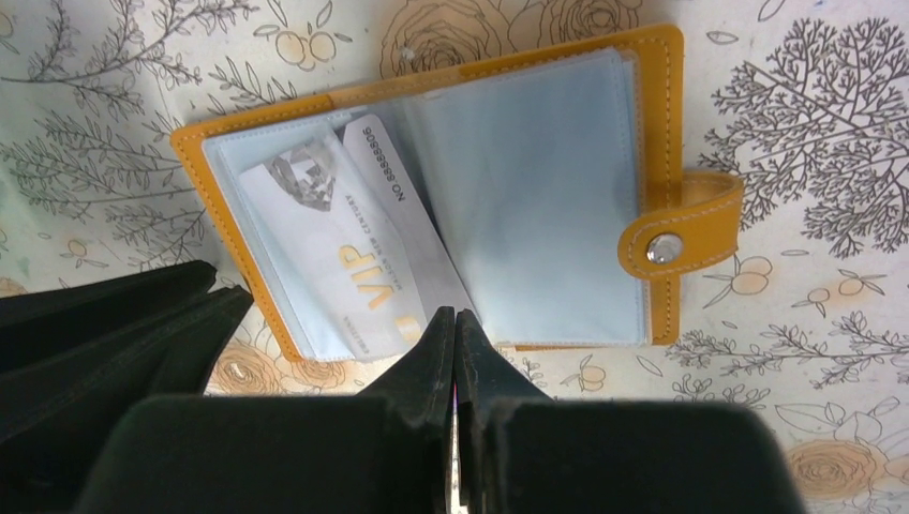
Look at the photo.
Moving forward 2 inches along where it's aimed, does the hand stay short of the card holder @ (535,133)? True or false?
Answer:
False
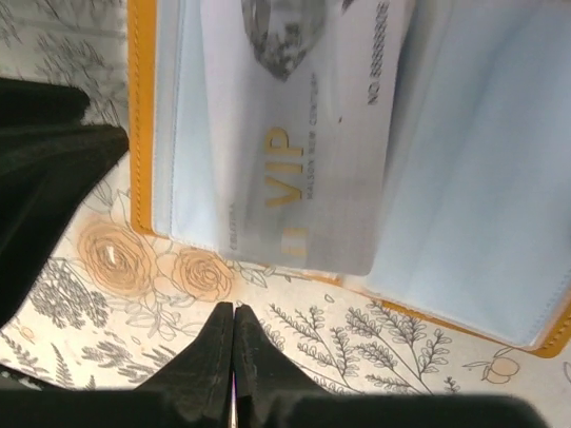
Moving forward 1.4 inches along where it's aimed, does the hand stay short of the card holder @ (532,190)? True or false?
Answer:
False
